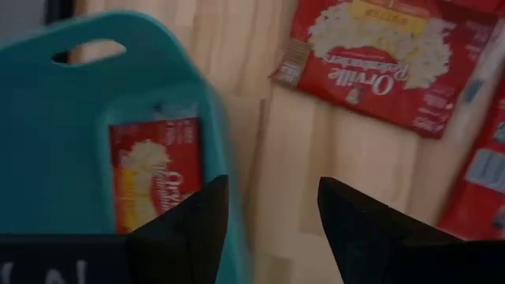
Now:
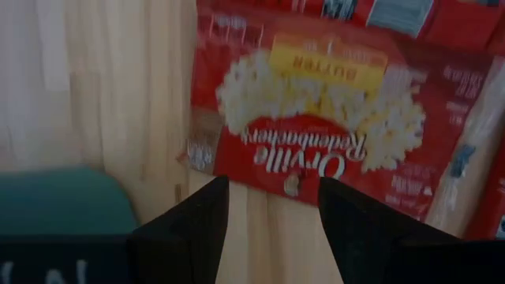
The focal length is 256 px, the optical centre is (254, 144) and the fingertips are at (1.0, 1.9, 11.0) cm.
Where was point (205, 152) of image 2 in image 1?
[294, 69]
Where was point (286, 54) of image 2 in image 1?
[362, 5]
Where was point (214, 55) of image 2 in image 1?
[310, 3]
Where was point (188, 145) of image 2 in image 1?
[282, 63]
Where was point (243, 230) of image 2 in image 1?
[307, 135]
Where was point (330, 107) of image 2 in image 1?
[386, 43]
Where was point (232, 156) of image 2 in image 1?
[313, 72]
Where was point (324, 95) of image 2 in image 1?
[384, 34]
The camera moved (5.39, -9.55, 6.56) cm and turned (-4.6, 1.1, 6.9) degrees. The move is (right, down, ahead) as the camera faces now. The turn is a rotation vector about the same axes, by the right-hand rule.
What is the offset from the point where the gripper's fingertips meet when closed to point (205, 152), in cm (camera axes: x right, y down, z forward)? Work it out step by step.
Match in image 1: (294, 69)
Lens distortion: small
Without the rotation = (294, 69) rotated by (4.6, -1.1, -6.9) degrees = (279, 42)
Shift in y = 42 − 152 = -110 px
Pixels from centre = 42 − 144 = -102 px
Depth = (focal length × move down − pixels from centre × move ahead) ÷ shift = (256 × (-9.55) − (-102) × 6.56) ÷ (-110) = (-2444.8 − (-669.12)) ÷ (-110) = -1775.68 ÷ (-110) = 16.1 cm
Right of the camera = (x − centre x) × depth ÷ focal length = (205 − 254) × 16.1 ÷ 256 = -3.1 cm
Down from the camera = (y − centre y) × depth ÷ focal length = (152 − 144) × 16.1 ÷ 256 = 0.5 cm
From the fingertips = (right, down, depth) − fingertips = (-3.1, 0.5, 16.1) − (1.0, 1.9, 11.0) = (-4.1, -1.4, 5.1) cm
Between the fingers? no
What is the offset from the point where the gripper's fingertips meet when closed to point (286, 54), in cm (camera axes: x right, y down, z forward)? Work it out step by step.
Match in image 1: (362, 5)
Lens distortion: small
Without the rotation = (362, 5) rotated by (4.6, -1.1, -6.9) degrees = (342, -34)
Shift in y = -34 − 54 = -88 px
Pixels from centre = -34 − 144 = -178 px
Depth = (focal length × move down − pixels from centre × move ahead) ÷ shift = (256 × (-9.55) − (-178) × 6.56) ÷ (-88) = (-2444.8 − (-1167.68)) ÷ (-88) = -1277.12 ÷ (-88) = 14.5 cm
Right of the camera = (x − centre x) × depth ÷ focal length = (286 − 254) × 14.5 ÷ 256 = 1.8 cm
Down from the camera = (y − centre y) × depth ÷ focal length = (54 − 144) × 14.5 ÷ 256 = -5.1 cm
From the fingertips = (right, down, depth) − fingertips = (1.8, -5.1, 14.5) − (1.0, 1.9, 11.0) = (0.8, -7.0, 3.5) cm
Between the fingers? no
